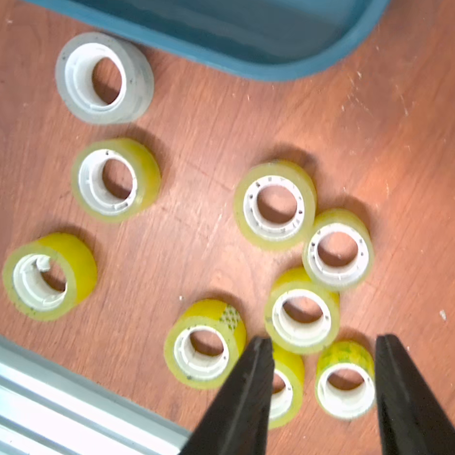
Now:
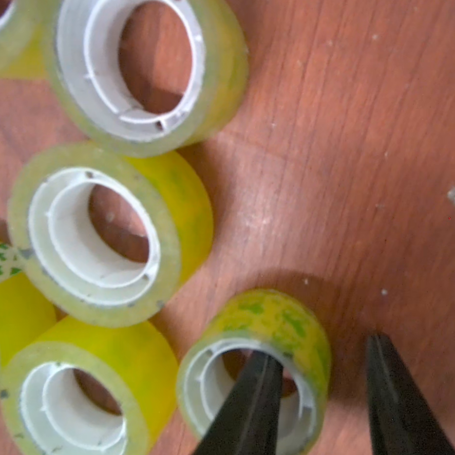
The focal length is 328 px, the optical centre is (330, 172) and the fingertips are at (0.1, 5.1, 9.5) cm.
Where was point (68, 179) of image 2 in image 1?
[295, 293]
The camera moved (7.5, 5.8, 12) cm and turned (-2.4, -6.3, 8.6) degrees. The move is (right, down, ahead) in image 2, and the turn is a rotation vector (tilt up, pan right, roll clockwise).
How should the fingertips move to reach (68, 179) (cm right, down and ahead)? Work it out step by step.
Same point in image 1: (295, 293)
Lens distortion: small
Corrected for the turn = (295, 293) rotated by (2.4, 6.3, -8.6) degrees = (348, 278)
Disparity in x = 348 - 68 = 280 px
Pixels from centre = 348 - 330 = 18 px
Depth = (focal length * move right - pixels from centre * move ahead) / disparity = (328 * 7.5 - 18 * 12) / 280 = (2460 - 216) / 280 = 2244 / 280 = 8.0 cm
Right of the camera = (x - centre x) * depth / focal length = (68 - 330) * 8.0 / 328 = -6.4 cm
Down from the camera = (y - centre y) * depth / focal length = (179 - 172) * 8.0 / 328 = 0.2 cm
Offset = (right, down, depth) - fingertips = (-6.4, 0.2, 8.0) - (0.1, 5.1, 9.5) = (-6.5, -4.9, -1.5) cm
Would closing now pinch that exact spot? no
